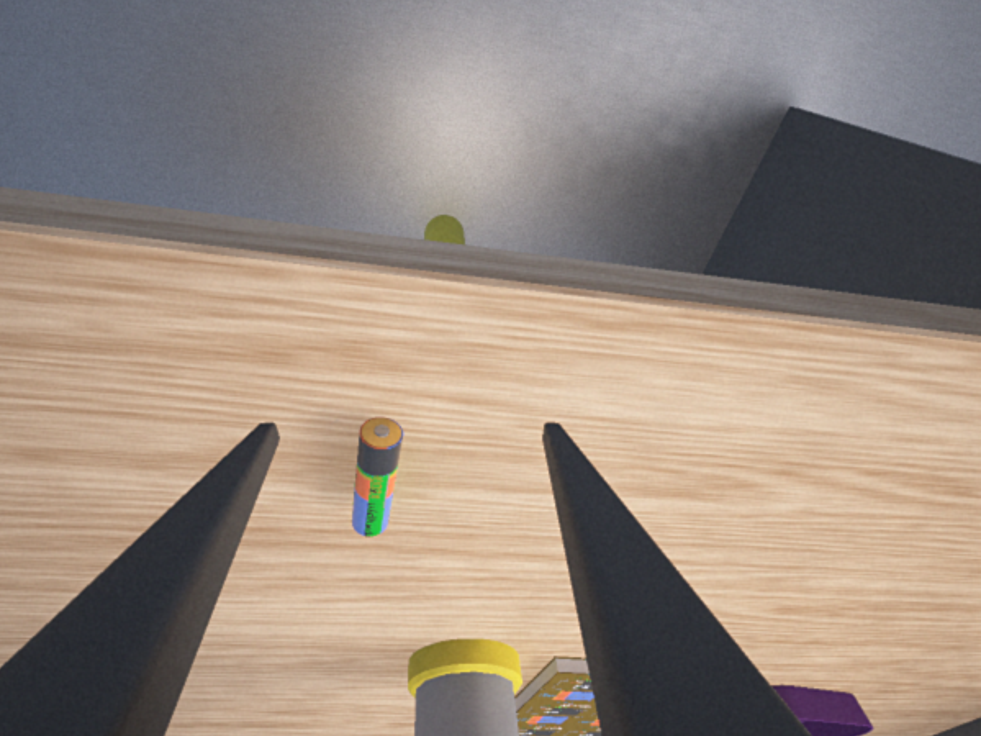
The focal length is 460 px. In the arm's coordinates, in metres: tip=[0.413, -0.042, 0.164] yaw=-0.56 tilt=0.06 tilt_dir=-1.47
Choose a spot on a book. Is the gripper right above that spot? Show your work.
Book: at (559, 707)
Going straight down, the gripper lands at: (418, 287)
Gap right in the picture: about 0.108 m
Gap up in the picture: about -0.423 m
Picture right, in the arm's axes = (cos(yaw), sin(yaw)) = (cos(-0.56), sin(-0.56)) = (0.847, -0.531)
Picture up, in the arm's axes = (-sin(yaw), cos(yaw)) = (0.531, 0.847)
Move = gap right * picture right + gap up * picture up = 0.108 * (0.847, -0.531) + (-0.423) * (0.531, 0.847) = (-0.133, -0.416) m
Target = tip + move = (0.413, -0.042) + (-0.133, -0.416) = (0.280, -0.458) m
Length of the move = sqrt((-0.133)^2 + (-0.416)^2) = 0.437 m
Lined up (within 0.02 m)? 0.437 >= 0.02, so no
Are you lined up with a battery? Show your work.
Battery: at (375, 474)
Going straight down, the gripper lands at: (418, 287)
Gap right in the picture: about -0.022 m
Gap up in the picture: about -0.078 m
Picture right, in the arm's axes = (cos(yaw), sin(yaw)) = (cos(-0.56), sin(-0.56)) = (0.847, -0.531)
Picture up, in the arm's axes = (-sin(yaw), cos(yaw)) = (0.531, 0.847)
Move = gap right * picture right + gap up * picture up = -0.022 * (0.847, -0.531) + (-0.078) * (0.531, 0.847) = (-0.060, -0.054) m
Target = tip + move = (0.413, -0.042) + (-0.060, -0.054) = (0.353, -0.096) m
Length of the move = sqrt((-0.060)^2 + (-0.054)^2) = 0.081 m
Lined up (within 0.02 m)? 0.081 >= 0.02, so no
